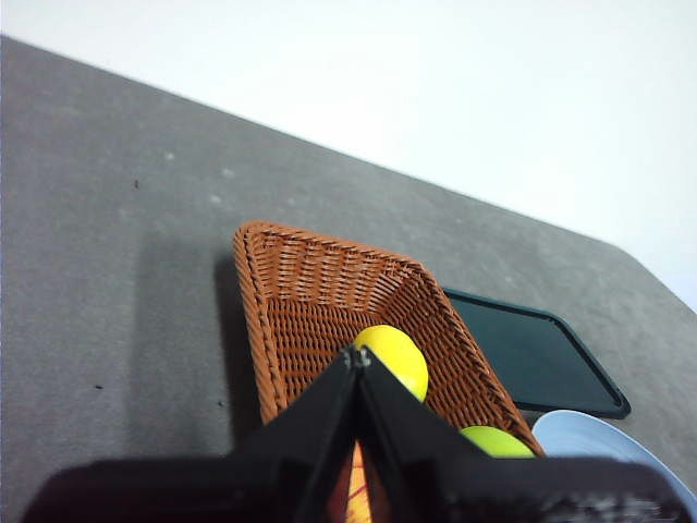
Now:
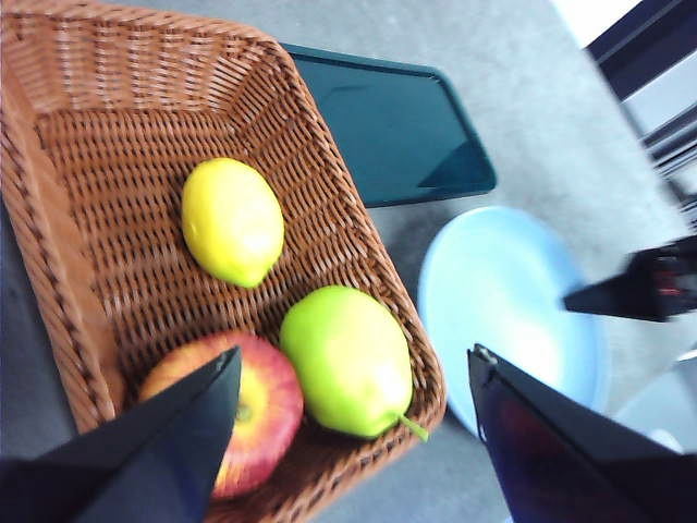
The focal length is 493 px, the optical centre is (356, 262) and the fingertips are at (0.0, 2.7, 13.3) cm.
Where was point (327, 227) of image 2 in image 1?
[463, 395]
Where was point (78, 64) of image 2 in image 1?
[291, 268]
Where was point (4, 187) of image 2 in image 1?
[250, 320]
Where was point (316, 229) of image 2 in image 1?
[453, 397]
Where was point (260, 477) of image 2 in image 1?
out of view
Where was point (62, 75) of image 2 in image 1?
[280, 274]
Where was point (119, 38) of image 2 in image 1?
[319, 254]
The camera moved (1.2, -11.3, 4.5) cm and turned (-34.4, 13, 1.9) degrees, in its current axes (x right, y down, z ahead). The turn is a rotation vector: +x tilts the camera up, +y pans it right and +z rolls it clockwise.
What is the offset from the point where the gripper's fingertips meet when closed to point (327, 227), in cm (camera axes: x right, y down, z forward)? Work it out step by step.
Same point in image 1: (463, 395)
Lens distortion: small
With the camera's turn undone = (463, 395) rotated by (34.4, -13, -1.9) degrees = (347, 87)
Disparity in y = 87 − 227 = -140 px
Pixels from centre = 87 − 262 = -175 px
Depth = (focal length × move down − pixels from centre × move ahead) / disparity = (493 × (-11.3) − (-175) × 4.5) / (-140) = (-5570.9 − (-787.5)) / (-140) = -4783.4 / (-140) = 34.2 cm
Right of the camera = (x − centre x) × depth / focal length = (327 − 356) × 34.2 / 493 = -2.0 cm
Down from the camera = (y − centre y) × depth / focal length = (227 − 262) × 34.2 / 493 = -2.4 cm
From the fingertips = (right, down, depth) − fingertips = (-2.0, -2.4, 34.2) − (0.0, 2.7, 13.3) = (-2.0, -5.1, 20.9) cm
Would the fingertips close on that exact spot? no
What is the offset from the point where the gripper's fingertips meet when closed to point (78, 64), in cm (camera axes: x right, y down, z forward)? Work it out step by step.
Same point in image 1: (291, 268)
Lens distortion: small
With the camera's turn undone = (291, 268) rotated by (34.4, -13, -1.9) degrees = (135, -75)
Disparity in y = -75 − 64 = -139 px
Pixels from centre = -75 − 262 = -337 px
Depth = (focal length × move down − pixels from centre × move ahead) / disparity = (493 × (-11.3) − (-337) × 4.5) / (-139) = (-5570.9 − (-1516.5)) / (-139) = -4054.4 / (-139) = 29.2 cm
Right of the camera = (x − centre x) × depth / focal length = (78 − 356) × 29.2 / 493 = -16.5 cm
Down from the camera = (y − centre y) × depth / focal length = (64 − 262) × 29.2 / 493 = -11.7 cm
From the fingertips = (right, down, depth) − fingertips = (-16.5, -11.7, 29.2) − (0.0, 2.7, 13.3) = (-16.5, -14.4, 15.9) cm
Would the fingertips close on that exact spot? no
